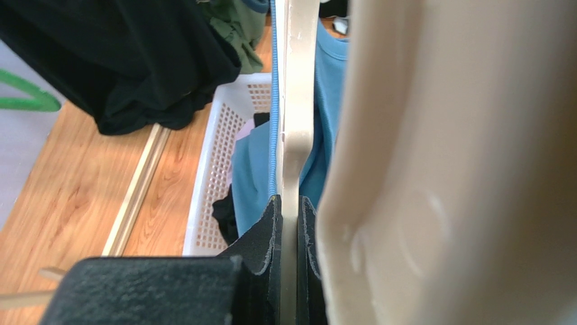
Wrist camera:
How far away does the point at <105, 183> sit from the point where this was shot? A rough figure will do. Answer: ~0.61 m.
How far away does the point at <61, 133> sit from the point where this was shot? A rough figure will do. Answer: ~0.67 m.
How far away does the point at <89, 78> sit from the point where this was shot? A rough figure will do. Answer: ~0.54 m.
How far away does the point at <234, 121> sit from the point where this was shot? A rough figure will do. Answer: ~0.55 m.
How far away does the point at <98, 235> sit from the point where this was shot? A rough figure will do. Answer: ~0.57 m.
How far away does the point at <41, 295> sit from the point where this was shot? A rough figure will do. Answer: ~0.41 m.
